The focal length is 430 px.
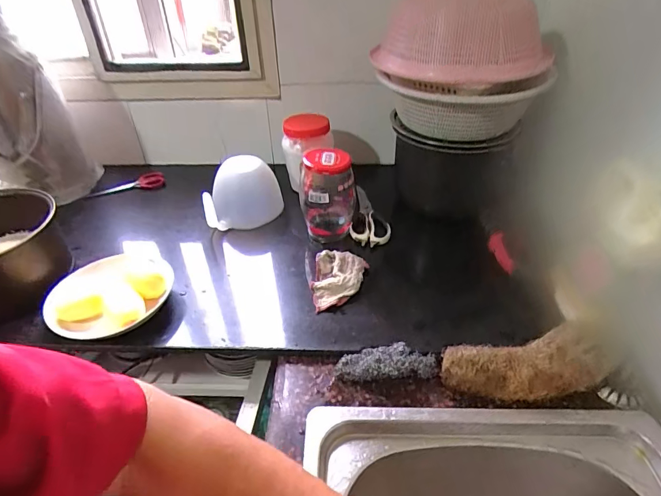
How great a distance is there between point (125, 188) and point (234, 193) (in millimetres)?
293

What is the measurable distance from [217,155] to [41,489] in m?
1.013

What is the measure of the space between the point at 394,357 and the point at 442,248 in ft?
0.996

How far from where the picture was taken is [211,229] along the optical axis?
2.793ft

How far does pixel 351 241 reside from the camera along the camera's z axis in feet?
2.640

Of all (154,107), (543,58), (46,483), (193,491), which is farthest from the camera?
(154,107)

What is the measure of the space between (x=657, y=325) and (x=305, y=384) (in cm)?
44.5

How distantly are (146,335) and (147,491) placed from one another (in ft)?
1.196

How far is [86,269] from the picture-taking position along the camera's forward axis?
2.273 feet

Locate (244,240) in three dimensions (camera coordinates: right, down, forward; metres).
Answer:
(-0.172, -0.016, 0.854)

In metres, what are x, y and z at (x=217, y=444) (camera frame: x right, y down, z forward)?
(-0.080, 0.139, 0.300)

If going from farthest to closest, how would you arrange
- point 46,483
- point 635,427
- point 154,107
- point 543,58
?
point 154,107, point 543,58, point 635,427, point 46,483

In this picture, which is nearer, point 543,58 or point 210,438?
point 210,438

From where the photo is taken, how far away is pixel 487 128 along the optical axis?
0.716m

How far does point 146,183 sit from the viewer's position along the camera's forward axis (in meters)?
1.019

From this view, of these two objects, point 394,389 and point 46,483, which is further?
point 394,389

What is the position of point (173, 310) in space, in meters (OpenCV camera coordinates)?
(-0.251, 0.099, 0.680)

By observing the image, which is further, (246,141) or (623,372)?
(246,141)

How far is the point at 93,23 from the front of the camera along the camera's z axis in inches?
36.32

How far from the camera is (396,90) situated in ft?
2.273

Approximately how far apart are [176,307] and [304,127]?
46.0 centimetres

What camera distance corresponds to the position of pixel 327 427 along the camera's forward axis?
20.48 inches

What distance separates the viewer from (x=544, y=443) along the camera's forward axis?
509 millimetres
